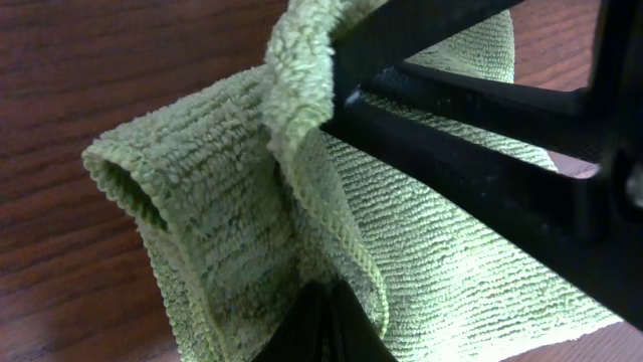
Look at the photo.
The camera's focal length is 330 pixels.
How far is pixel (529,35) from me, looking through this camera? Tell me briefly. The z-distance from the camera to pixel (529,35) is 15.9 cm.
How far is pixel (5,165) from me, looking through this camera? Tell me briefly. The z-distance from the camera to pixel (5,165) is 8.4 cm.
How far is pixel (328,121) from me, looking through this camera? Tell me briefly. The z-distance from the camera to pixel (328,121) is 7.5 cm.
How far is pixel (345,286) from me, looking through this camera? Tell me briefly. The z-distance from the camera to pixel (345,286) is 8.8 cm.
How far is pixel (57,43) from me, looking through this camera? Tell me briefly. The z-distance from the camera to pixel (57,43) is 8.8 cm.
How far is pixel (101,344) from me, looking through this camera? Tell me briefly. The z-distance from the camera to pixel (101,344) is 9.1 cm.
